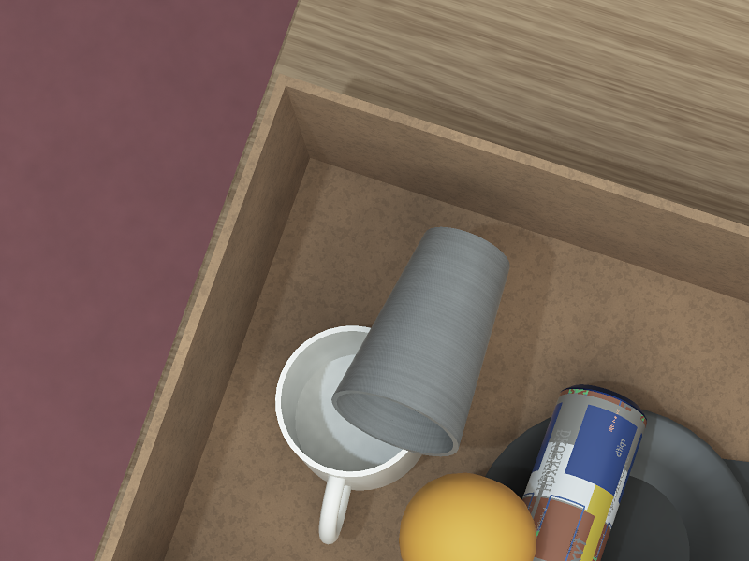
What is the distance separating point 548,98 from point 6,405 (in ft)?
3.298

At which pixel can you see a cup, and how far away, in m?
(427,346), 1.103 m

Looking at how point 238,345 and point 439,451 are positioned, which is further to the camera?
point 238,345

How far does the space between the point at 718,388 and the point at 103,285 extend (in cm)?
102.8

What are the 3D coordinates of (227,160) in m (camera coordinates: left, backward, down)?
(0.154, -2.175, -0.126)

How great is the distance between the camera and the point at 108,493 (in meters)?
2.119

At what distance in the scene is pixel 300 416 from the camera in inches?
49.61

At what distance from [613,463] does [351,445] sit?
170mm

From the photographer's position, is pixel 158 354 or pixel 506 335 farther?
pixel 158 354

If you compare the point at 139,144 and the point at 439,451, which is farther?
the point at 139,144

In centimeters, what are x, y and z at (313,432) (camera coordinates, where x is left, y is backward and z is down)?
(3.7, -125.8, 9.2)

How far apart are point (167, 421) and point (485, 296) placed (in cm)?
18.5

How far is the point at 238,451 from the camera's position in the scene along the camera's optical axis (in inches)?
49.70

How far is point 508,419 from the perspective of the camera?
125.8 cm

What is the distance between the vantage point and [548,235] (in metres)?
1.272

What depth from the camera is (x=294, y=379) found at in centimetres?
121.0

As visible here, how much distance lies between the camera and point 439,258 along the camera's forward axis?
1131 millimetres

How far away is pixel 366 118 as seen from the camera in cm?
113.7
